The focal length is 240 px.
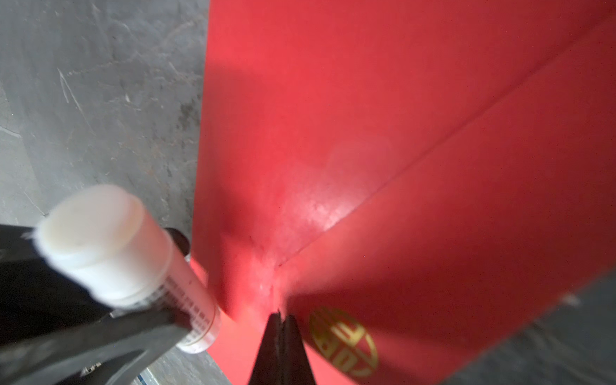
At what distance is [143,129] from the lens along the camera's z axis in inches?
4.76

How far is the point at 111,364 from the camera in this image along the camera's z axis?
7.9 centimetres

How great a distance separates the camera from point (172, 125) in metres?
0.10

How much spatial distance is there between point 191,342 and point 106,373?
3.1 cm

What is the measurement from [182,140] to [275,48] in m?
0.07

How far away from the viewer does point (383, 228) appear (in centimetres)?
6.6

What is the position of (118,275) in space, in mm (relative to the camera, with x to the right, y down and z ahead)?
(-50, 21, 57)

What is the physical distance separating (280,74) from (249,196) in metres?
0.04

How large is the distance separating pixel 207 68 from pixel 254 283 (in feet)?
0.28

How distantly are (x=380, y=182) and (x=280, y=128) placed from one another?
0.03 meters

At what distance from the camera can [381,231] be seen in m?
0.07

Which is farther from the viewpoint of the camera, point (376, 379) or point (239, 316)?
point (239, 316)

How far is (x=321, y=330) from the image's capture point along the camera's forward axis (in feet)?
0.29

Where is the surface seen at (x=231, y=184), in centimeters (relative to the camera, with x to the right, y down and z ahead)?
(-3.1, -0.3, 9.2)

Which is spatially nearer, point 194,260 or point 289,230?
point 289,230

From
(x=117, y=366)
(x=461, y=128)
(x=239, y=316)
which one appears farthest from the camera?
(x=239, y=316)

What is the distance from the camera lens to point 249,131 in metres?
0.08

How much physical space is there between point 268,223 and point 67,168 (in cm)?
30.0

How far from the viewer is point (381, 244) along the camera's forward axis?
2.64 inches

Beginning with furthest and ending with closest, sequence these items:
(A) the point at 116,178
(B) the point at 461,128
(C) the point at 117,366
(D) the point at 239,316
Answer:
(A) the point at 116,178, (D) the point at 239,316, (C) the point at 117,366, (B) the point at 461,128

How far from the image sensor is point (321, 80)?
0.06 metres

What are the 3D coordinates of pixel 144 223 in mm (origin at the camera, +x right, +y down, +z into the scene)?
(-45, 8, 61)
